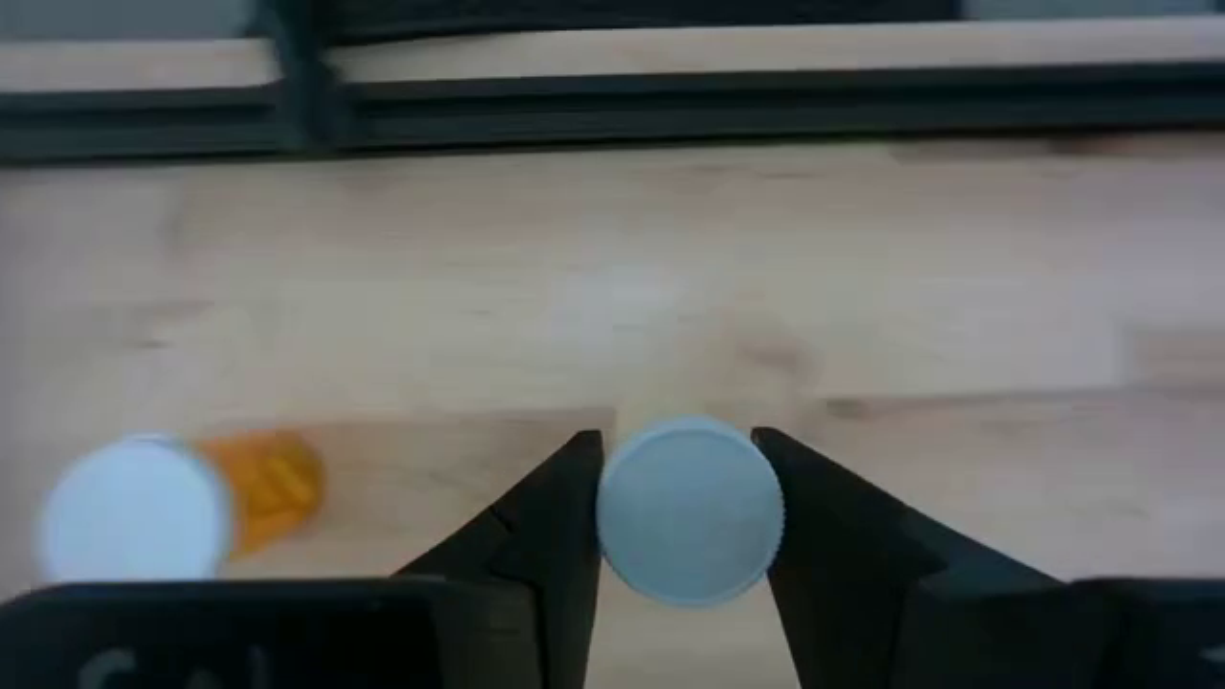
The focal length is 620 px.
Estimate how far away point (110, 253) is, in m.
0.23
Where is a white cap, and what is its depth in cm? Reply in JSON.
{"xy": [138, 515], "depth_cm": 15.7}
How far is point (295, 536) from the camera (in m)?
0.23
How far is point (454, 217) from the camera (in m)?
0.23
